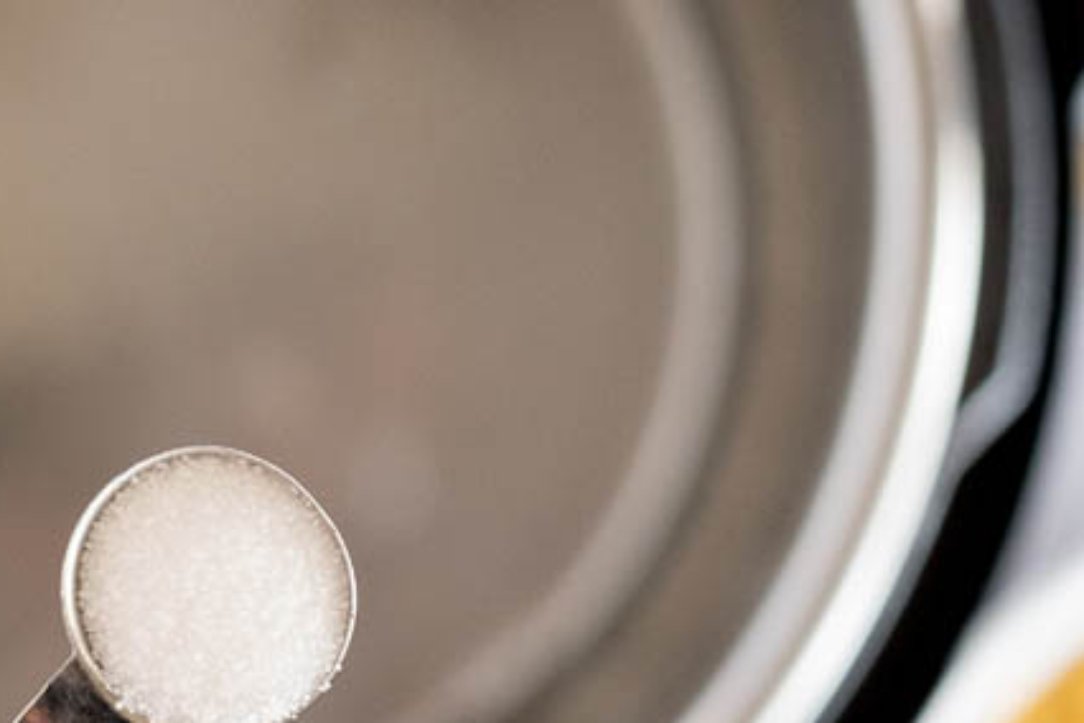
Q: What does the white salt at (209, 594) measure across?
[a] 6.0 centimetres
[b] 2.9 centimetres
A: [b] 2.9 centimetres
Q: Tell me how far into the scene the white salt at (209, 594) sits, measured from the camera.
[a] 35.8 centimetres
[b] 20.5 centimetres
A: [a] 35.8 centimetres
